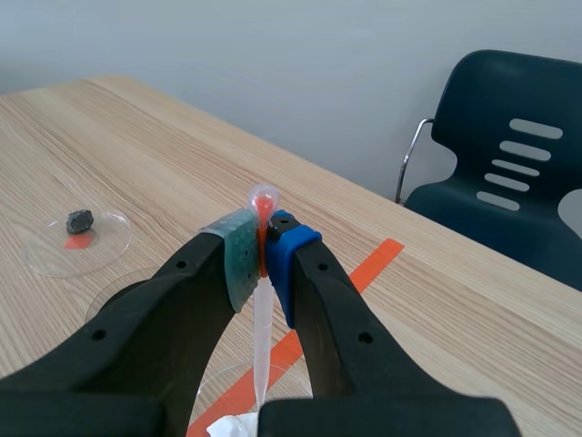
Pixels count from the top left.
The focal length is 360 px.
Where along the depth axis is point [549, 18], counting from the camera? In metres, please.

That's 0.749 m.

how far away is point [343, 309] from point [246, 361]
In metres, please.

0.213 m

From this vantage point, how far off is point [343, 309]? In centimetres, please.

About 7.3 cm from the camera.

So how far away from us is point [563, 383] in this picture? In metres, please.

I'd estimate 0.265 m.

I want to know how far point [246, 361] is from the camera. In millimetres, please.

Point [246, 361] sits about 261 mm away.

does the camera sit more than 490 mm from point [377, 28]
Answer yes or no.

Yes

